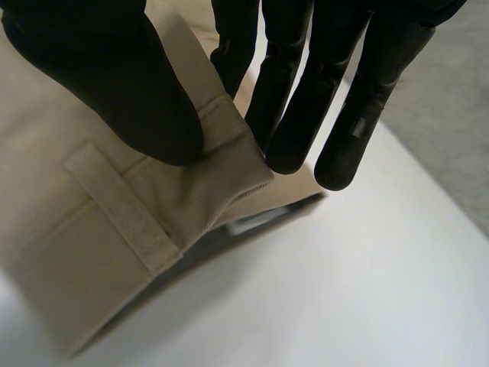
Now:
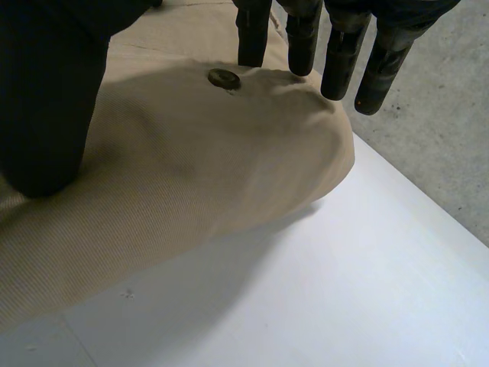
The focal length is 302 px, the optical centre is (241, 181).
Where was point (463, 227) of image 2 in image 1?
[440, 187]
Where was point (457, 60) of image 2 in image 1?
[455, 42]
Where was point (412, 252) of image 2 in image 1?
[367, 190]
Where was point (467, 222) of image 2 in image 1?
[444, 184]
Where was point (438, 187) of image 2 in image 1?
[425, 152]
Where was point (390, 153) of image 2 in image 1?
[389, 120]
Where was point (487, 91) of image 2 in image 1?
[476, 72]
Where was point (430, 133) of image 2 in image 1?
[424, 105]
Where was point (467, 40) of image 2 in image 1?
[467, 24]
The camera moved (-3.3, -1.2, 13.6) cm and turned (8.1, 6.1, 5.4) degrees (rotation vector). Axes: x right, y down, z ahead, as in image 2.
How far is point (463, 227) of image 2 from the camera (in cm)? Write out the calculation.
Same point in image 1: (440, 187)
Lens distortion: small
Corrected for the turn = (440, 187) rotated by (-8.1, -6.1, -5.4) degrees = (400, 212)
Parallax in x = 400 - 463 = -63 px
Pixels from centre = 400 - 241 = 159 px
Depth = (focal length * move right - pixels from centre * move ahead) / parallax = (302 * (-3.3) - 159 * 13.6) / (-63) = (-996.6 - 2162.4) / (-63) = -3159 / (-63) = 50.1 cm
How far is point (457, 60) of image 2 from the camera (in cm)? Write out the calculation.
Same point in image 1: (455, 42)
Lens distortion: small
Corrected for the turn = (455, 42) rotated by (-8.1, -6.1, -5.4) degrees = (390, 82)
Parallax in x = 390 - 457 = -67 px
Pixels from centre = 390 - 241 = 149 px
Depth = (focal length * move right - pixels from centre * move ahead) / parallax = (302 * (-3.3) - 149 * 13.6) / (-67) = (-996.6 - 2026.4) / (-67) = -3023 / (-67) = 45.1 cm
